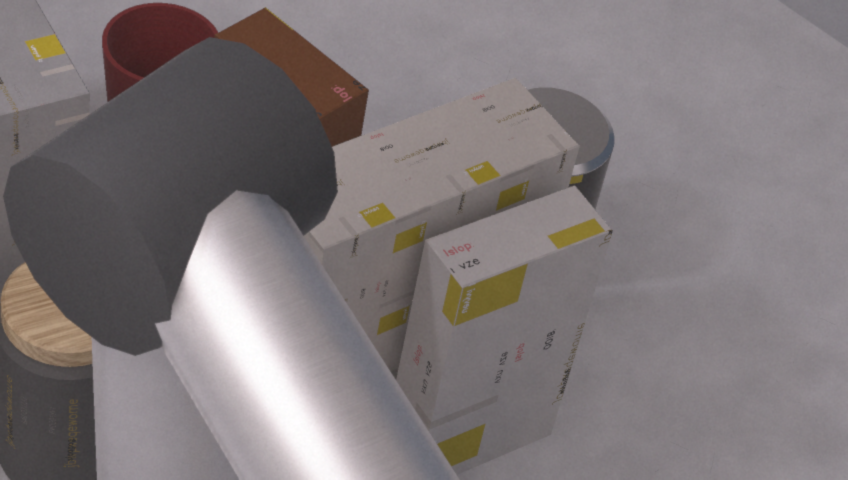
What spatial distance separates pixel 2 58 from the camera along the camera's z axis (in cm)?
106.8

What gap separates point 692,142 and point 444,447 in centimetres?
35.0

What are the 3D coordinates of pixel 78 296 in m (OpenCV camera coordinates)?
(-0.135, 0.022, 0.820)

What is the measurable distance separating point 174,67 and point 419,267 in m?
0.309

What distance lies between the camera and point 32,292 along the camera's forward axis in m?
1.078

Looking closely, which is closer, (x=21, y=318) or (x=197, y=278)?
(x=197, y=278)

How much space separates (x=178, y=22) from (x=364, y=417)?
57.3 cm

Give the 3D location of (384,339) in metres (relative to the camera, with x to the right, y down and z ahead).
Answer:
(-0.021, 0.054, 1.138)

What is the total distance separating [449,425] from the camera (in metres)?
1.156

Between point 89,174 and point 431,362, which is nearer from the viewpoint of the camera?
point 89,174

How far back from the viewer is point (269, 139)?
0.807 meters

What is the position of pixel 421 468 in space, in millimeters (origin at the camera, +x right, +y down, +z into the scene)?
(-1, 81, 748)

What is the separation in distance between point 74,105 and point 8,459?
0.208 metres

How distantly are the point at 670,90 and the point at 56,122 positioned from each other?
0.526 m

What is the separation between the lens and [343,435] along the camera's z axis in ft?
2.448

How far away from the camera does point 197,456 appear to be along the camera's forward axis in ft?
2.938

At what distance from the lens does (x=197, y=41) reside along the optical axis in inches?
50.28

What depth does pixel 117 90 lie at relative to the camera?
124.3 cm

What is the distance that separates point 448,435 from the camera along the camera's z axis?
116.4cm

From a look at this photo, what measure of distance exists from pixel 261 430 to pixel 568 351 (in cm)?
43.7
